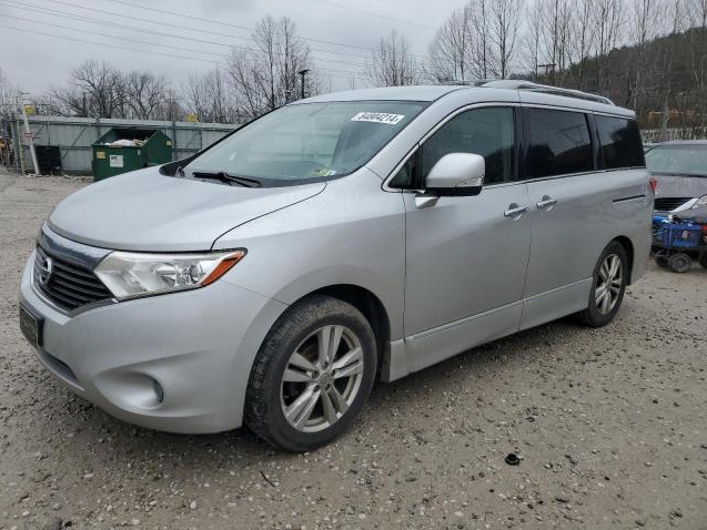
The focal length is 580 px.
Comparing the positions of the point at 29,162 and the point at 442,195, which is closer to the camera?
the point at 442,195

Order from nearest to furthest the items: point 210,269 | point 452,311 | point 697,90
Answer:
point 210,269 < point 452,311 < point 697,90

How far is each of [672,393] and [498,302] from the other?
129 cm

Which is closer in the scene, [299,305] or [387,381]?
[299,305]

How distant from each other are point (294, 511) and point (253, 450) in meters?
0.50

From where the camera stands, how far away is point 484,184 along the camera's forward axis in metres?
3.50

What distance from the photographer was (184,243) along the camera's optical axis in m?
2.37

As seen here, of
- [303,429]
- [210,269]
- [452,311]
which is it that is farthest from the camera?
[452,311]

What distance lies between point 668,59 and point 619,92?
201 centimetres

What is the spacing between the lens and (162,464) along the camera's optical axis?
2.74 metres

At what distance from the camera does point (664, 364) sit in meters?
4.25

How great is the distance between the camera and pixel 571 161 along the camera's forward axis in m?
4.25

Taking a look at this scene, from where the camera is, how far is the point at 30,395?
3.32 meters

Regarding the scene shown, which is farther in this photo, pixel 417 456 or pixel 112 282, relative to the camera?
pixel 417 456

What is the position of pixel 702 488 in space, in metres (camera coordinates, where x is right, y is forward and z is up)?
(1.64, 2.75, -1.05)

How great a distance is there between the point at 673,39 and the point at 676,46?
0.31 meters

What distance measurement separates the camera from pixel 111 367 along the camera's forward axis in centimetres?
236

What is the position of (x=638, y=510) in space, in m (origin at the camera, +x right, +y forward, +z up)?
(1.25, 2.56, -1.08)

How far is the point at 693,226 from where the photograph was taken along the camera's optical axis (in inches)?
289

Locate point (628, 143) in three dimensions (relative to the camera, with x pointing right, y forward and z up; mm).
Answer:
(2337, 4955, 1032)

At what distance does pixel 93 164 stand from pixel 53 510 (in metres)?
17.2

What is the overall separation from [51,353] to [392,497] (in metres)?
1.63

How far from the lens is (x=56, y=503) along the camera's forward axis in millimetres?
2432
